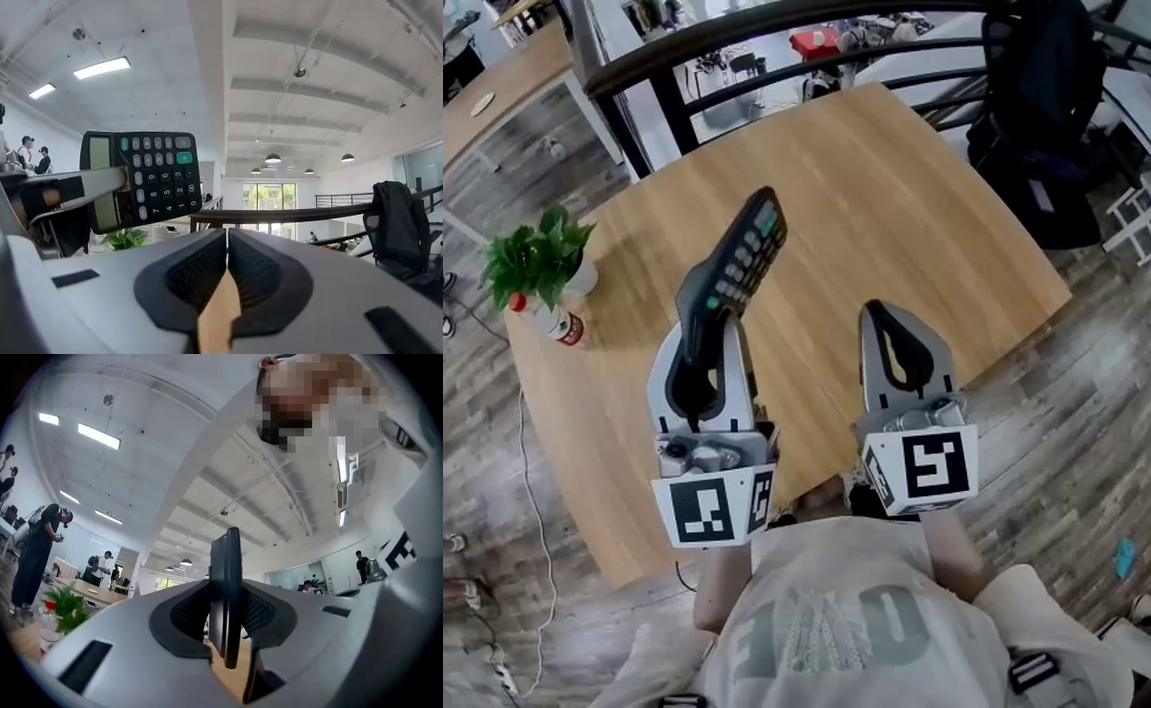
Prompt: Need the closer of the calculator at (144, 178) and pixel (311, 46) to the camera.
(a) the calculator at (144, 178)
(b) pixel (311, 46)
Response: (a)

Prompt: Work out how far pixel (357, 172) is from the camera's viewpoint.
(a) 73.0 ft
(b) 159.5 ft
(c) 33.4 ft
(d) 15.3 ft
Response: (d)

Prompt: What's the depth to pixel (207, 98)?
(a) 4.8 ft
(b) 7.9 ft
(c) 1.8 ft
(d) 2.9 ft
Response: (a)

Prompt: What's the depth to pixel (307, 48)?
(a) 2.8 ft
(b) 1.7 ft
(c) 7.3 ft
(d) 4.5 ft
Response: (d)

